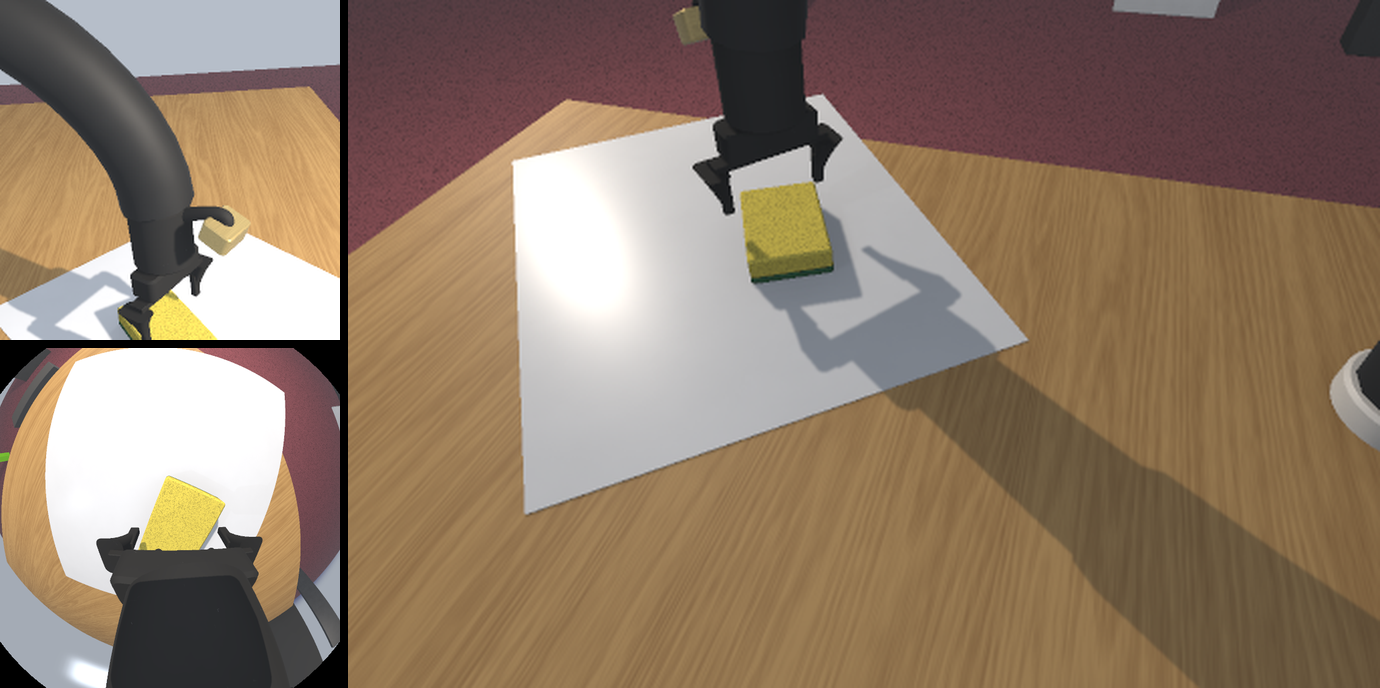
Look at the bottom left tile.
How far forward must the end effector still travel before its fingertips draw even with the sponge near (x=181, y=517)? 1.6 cm
